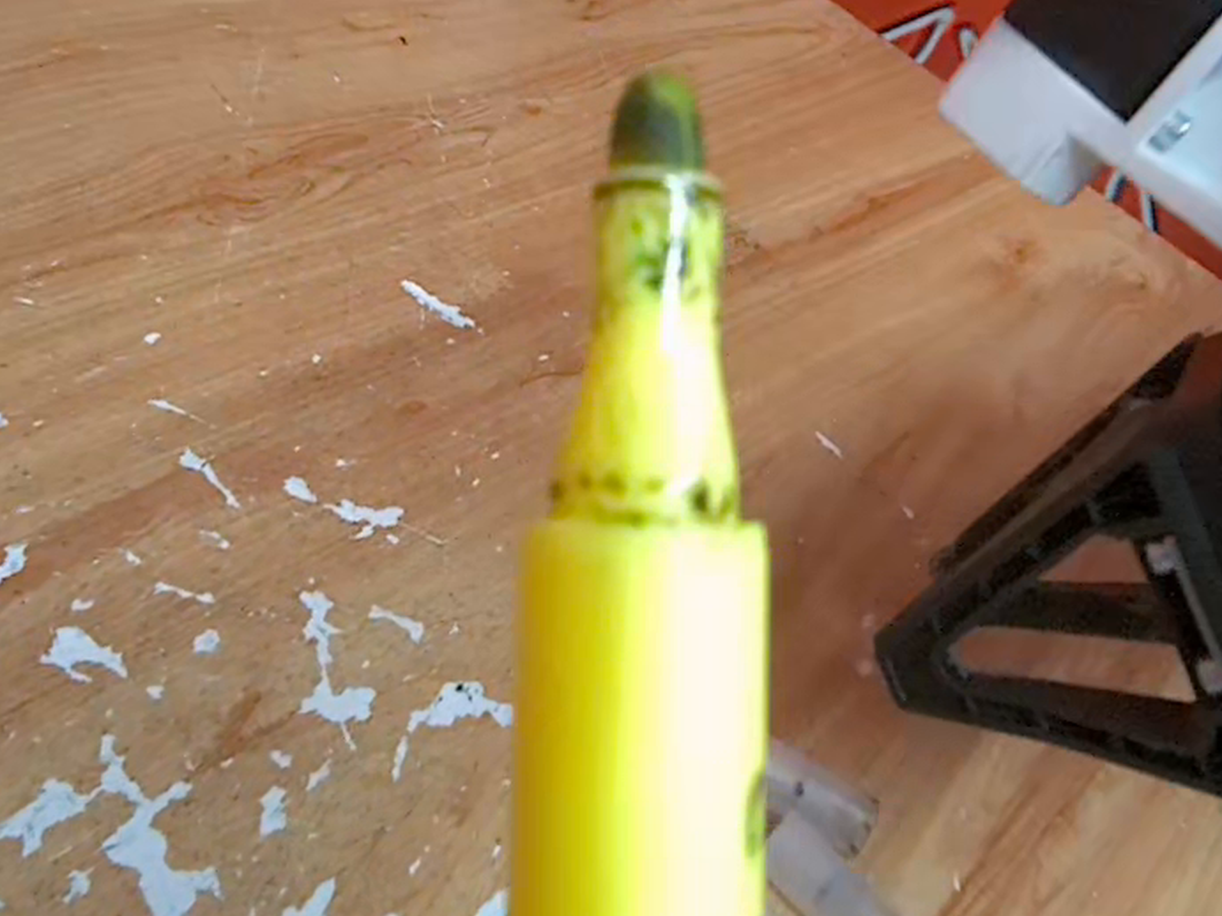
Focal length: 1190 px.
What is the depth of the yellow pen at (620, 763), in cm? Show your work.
Physical size ≈ 1.3 cm
Opposite edges: (518, 762), (763, 766)
Size in the image = √((763 − 518)² + (766 − 762)²) = 245 px
Depth = focal length × physical size / size in the image = 1190 × 1.3 / 245 = 6.3 cm
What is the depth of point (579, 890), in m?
0.062
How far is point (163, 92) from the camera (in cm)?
43.3
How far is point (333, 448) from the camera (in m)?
0.341
